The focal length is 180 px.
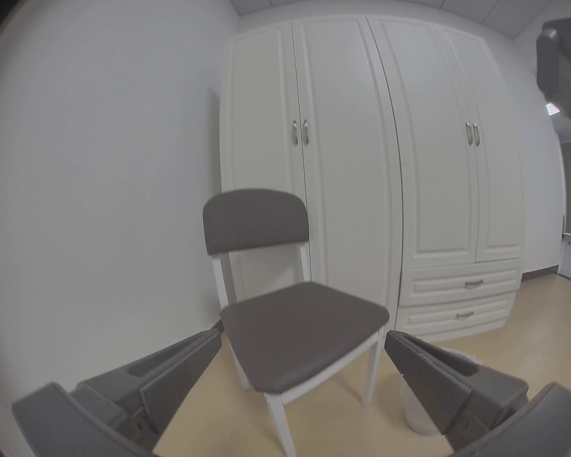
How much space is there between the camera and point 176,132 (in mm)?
813

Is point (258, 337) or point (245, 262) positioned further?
point (245, 262)

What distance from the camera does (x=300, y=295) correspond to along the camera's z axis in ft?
1.902

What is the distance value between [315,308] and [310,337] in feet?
0.419

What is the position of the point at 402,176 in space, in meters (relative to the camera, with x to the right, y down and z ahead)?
(0.468, -0.223, 0.644)

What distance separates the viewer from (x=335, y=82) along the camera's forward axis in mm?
669

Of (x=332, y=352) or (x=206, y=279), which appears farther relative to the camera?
(x=206, y=279)

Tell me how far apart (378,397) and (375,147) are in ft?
3.277

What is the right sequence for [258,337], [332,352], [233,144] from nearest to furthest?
[332,352]
[258,337]
[233,144]

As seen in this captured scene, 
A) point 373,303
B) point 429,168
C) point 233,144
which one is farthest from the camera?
point 233,144

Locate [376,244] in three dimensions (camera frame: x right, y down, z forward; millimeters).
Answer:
(378, 61, 698)

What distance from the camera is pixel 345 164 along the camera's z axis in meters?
0.700

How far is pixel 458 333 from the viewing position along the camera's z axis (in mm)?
614

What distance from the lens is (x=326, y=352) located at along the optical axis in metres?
0.295

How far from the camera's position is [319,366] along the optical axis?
0.272 m

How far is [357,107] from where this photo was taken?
2.165 feet

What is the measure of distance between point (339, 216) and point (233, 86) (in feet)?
2.721

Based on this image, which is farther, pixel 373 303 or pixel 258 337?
pixel 373 303

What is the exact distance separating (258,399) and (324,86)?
1.345 meters

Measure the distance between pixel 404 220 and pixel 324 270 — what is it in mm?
406

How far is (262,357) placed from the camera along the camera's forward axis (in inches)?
11.57

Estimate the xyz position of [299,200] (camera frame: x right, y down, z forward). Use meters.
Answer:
(0.054, -0.112, 0.716)

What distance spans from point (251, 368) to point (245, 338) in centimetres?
9.8
